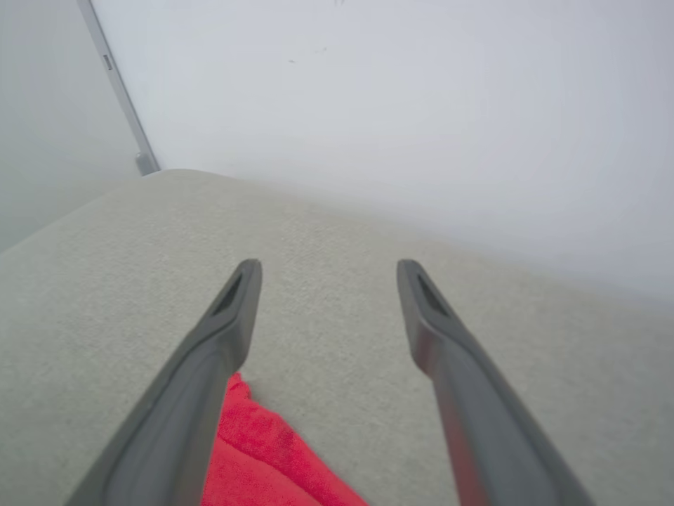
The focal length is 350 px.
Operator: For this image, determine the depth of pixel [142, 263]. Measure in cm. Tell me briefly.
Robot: Its depth is about 43.0 cm.
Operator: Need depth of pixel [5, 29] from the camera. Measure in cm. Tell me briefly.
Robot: Roughly 66.4 cm.
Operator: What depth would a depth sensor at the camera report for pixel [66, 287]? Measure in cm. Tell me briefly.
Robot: 40.7 cm or so.
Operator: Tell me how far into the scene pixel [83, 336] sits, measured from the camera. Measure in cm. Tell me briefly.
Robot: It's 34.6 cm away.
